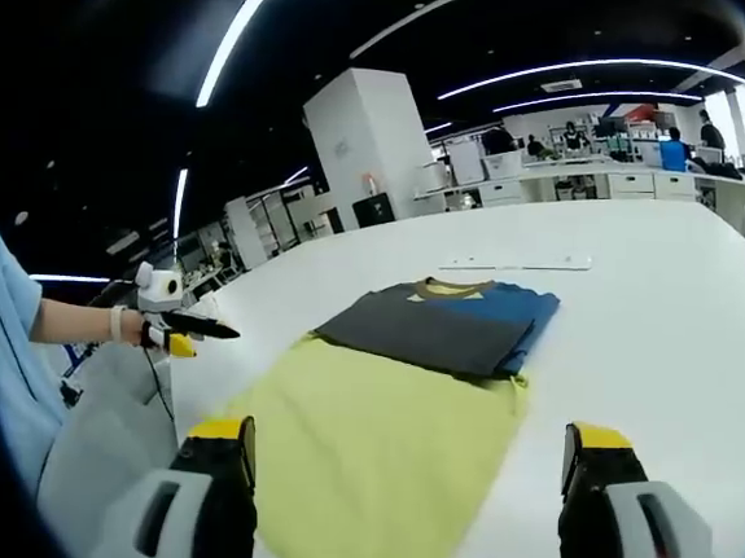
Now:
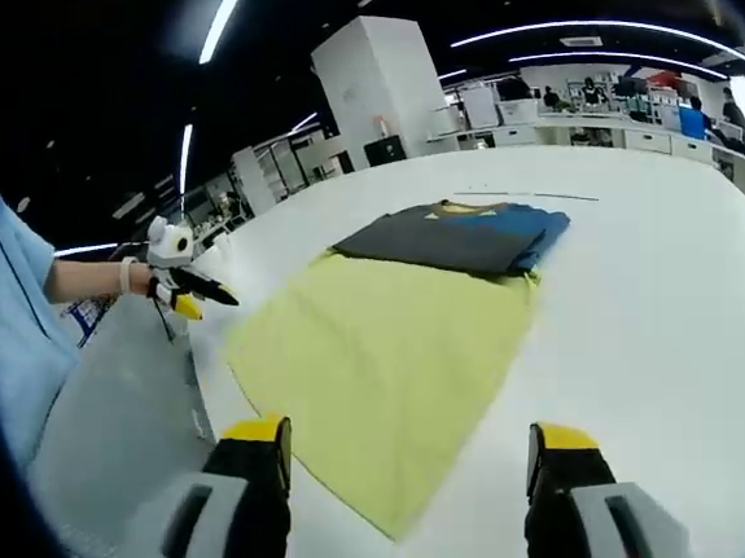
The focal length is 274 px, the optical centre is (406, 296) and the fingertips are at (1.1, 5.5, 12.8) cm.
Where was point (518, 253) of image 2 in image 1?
[505, 353]
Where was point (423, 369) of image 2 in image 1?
[403, 488]
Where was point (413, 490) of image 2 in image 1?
out of view
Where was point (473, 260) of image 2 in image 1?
[457, 360]
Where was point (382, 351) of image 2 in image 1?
[363, 464]
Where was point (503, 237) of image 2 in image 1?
[489, 331]
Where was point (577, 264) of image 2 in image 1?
[567, 359]
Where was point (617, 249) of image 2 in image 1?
[610, 333]
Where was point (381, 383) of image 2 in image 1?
[360, 504]
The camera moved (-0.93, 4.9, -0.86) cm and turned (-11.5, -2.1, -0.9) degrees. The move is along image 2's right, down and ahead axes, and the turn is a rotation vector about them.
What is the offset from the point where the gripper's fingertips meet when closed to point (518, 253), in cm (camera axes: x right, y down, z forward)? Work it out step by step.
Match in image 1: (505, 353)
Lens distortion: too large to triangulate
Depth by eye ≈ 25.9 cm
Right of the camera ≈ 11.4 cm
Down from the camera ≈ -4.4 cm
From the fingertips = (right, down, depth) - fingertips = (11.4, -4.4, 25.9) - (1.1, 5.5, 12.8) = (10.3, -9.9, 13.1) cm
Is that point where the fingertips would close? no
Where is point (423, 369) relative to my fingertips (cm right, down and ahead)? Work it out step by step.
Match in image 1: (403, 488)
Lens distortion: too large to triangulate
Depth by eye ≈ 19.5 cm
Right of the camera ≈ 1.2 cm
Down from the camera ≈ 5.4 cm
From the fingertips = (right, down, depth) - fingertips = (1.2, 5.4, 19.5) - (1.1, 5.5, 12.8) = (0.1, -0.1, 6.7) cm
Is that point where the fingertips would close? no
